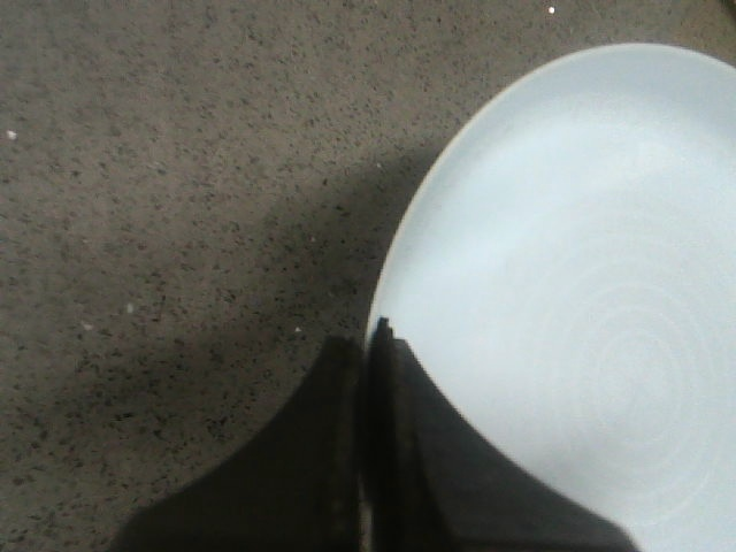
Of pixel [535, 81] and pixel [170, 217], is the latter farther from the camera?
Yes.
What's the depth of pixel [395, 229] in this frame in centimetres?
25.5 cm.
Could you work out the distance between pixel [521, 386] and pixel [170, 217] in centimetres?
15.1 cm.
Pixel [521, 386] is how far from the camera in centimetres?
16.5 cm.
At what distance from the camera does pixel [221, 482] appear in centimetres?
6.7 cm.
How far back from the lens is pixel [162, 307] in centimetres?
21.8 cm.
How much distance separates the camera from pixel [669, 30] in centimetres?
36.2 cm.
